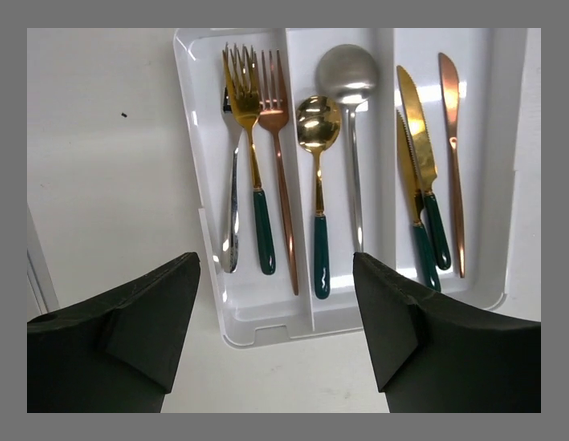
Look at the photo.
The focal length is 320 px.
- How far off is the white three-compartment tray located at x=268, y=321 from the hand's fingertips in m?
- about 0.182 meters
